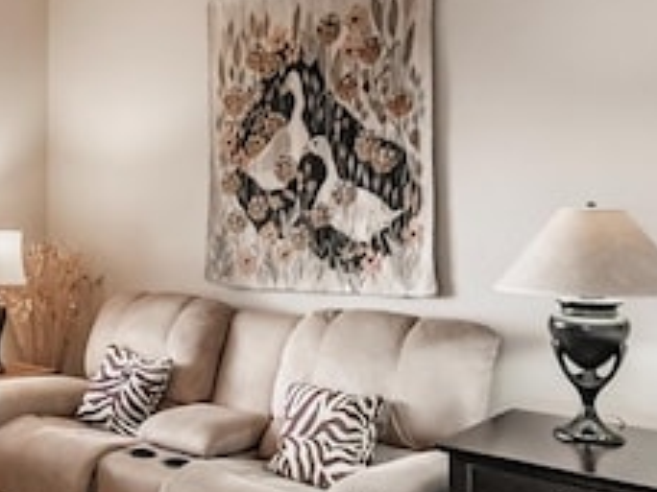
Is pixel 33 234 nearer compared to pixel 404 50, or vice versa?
pixel 404 50

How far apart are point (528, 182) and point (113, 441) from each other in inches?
71.6

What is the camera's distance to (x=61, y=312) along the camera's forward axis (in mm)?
4227

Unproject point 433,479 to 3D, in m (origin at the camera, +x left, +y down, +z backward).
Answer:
(-0.28, 0.68, -2.58)

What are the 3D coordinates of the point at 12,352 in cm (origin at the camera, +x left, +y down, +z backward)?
(172, 59, -422)

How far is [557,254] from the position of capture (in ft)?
8.07

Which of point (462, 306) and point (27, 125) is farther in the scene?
point (27, 125)

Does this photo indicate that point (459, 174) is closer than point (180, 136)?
Yes

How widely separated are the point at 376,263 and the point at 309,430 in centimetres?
84

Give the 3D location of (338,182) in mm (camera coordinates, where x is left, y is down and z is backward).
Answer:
(-14, -270, -3571)

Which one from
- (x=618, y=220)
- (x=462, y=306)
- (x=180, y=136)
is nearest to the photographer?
(x=618, y=220)

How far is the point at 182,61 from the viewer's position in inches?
159

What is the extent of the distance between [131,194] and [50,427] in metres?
1.46

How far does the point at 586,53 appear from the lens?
3.14m

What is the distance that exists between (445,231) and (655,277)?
106 cm

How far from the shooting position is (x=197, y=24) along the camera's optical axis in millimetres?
3993

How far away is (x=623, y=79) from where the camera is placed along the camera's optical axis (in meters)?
3.09

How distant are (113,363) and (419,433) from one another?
135 cm

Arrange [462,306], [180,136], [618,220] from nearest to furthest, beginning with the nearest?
1. [618,220]
2. [462,306]
3. [180,136]

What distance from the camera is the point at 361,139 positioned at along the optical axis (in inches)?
138

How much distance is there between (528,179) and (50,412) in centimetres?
213

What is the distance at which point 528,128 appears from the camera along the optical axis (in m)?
3.25

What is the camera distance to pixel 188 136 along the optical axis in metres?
4.04
